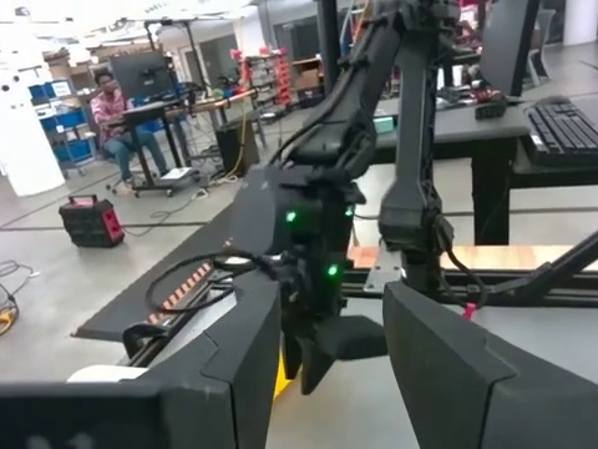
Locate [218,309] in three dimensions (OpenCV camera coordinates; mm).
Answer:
(-133, 141, 665)

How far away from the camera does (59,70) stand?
480.4 cm

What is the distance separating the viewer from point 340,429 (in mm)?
420

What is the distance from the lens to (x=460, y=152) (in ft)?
2.825

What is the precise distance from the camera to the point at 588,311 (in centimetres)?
49.9

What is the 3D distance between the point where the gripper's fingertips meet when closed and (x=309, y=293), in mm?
270

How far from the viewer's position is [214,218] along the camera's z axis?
337.9cm

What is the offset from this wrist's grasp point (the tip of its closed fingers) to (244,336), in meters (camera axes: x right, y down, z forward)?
(-0.019, 0.000, -0.037)

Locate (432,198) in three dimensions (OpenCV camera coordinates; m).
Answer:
(0.175, -0.033, 0.529)

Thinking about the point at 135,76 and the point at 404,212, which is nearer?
the point at 404,212

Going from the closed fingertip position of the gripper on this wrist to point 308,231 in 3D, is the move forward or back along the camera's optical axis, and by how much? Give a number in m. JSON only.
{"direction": "forward", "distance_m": 0.253}

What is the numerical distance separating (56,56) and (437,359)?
586.1 cm

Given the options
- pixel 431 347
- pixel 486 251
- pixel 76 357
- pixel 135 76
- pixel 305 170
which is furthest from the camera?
pixel 135 76

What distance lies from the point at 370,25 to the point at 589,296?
0.432 meters

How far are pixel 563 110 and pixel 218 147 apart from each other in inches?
146.42

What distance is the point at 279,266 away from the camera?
1.193 feet

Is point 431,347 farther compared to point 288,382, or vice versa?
point 288,382

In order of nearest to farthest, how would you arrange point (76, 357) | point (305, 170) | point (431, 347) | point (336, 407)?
point (431, 347), point (305, 170), point (336, 407), point (76, 357)

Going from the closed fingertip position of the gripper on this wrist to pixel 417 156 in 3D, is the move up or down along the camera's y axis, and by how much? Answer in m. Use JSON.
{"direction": "up", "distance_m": 0.106}

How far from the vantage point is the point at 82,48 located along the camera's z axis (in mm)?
4812

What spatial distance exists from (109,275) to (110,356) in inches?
38.76

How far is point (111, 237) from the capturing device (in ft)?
10.649

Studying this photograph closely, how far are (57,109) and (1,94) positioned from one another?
0.562 m

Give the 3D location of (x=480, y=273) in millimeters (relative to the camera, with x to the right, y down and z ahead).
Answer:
(270, 73, 599)

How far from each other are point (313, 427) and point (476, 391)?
41.5cm

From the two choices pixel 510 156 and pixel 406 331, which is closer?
pixel 406 331

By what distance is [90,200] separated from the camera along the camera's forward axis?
10.790ft
